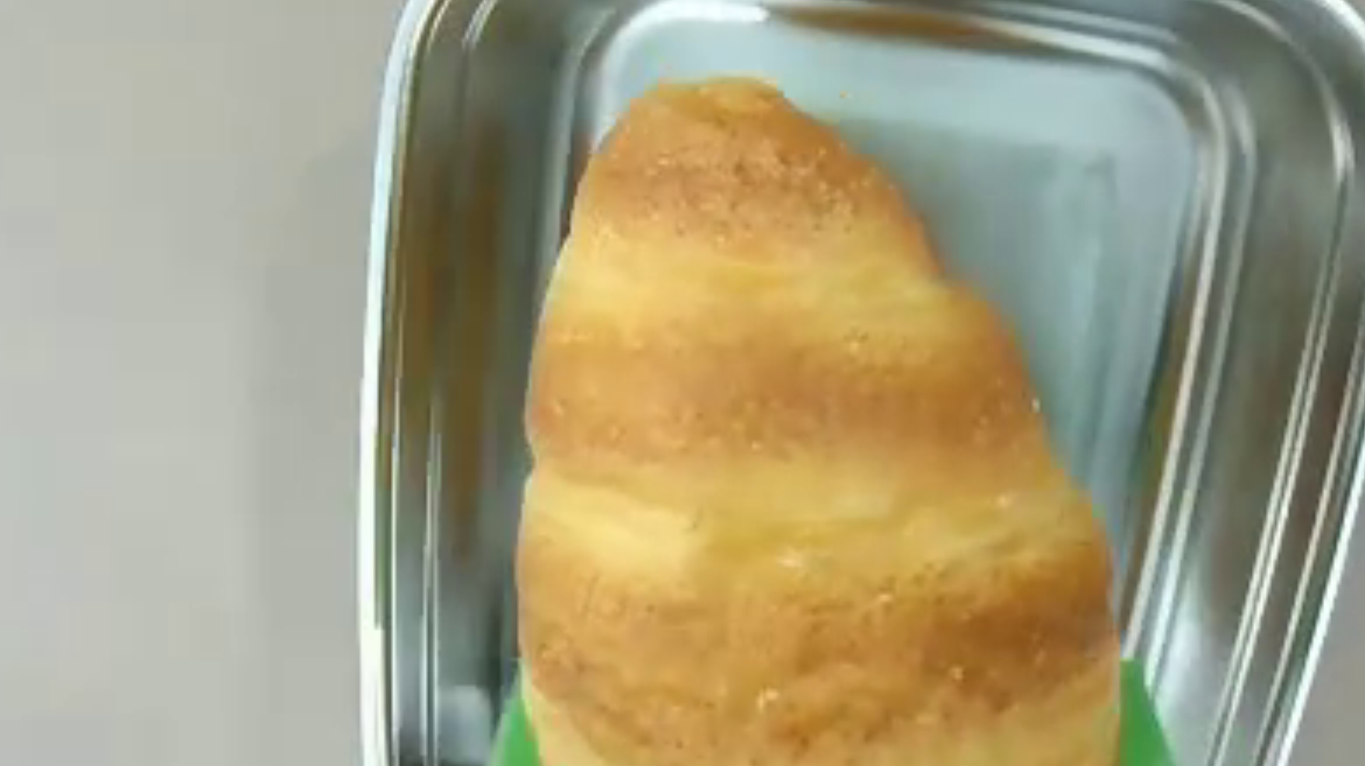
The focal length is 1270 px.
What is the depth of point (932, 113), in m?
0.194
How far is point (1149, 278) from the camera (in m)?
0.199
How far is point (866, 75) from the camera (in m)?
0.192
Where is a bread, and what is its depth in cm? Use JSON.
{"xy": [813, 603], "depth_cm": 9.9}
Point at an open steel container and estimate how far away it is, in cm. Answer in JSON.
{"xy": [1261, 253], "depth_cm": 18.6}
